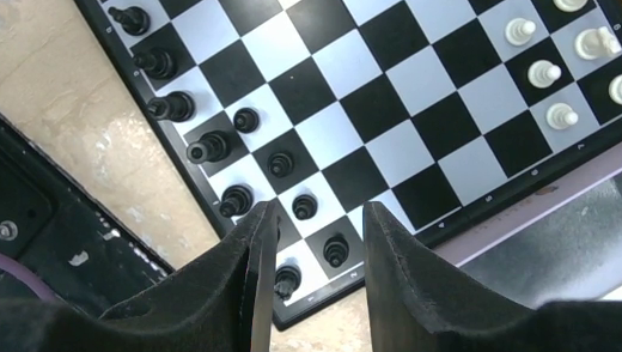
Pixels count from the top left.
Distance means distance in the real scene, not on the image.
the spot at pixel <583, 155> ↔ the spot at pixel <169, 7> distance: 268 millimeters
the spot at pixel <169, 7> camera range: 316 millimeters
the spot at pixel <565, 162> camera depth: 311 millimeters
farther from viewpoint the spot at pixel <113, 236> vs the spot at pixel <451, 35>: the spot at pixel <113, 236>
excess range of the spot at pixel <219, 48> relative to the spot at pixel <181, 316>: 247 millimeters
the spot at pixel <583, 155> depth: 310 millimeters
